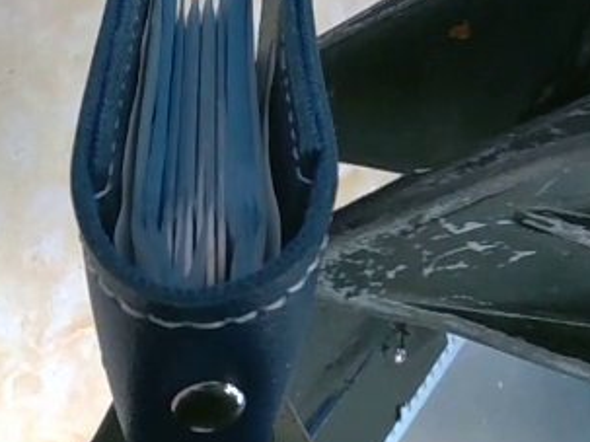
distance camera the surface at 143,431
8 centimeters.

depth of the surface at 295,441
11 centimeters.

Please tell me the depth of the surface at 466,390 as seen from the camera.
56 centimeters.

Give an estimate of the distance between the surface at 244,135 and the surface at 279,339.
2 centimeters.

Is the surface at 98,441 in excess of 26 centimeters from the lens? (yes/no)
No.

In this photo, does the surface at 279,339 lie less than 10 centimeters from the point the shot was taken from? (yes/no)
Yes.

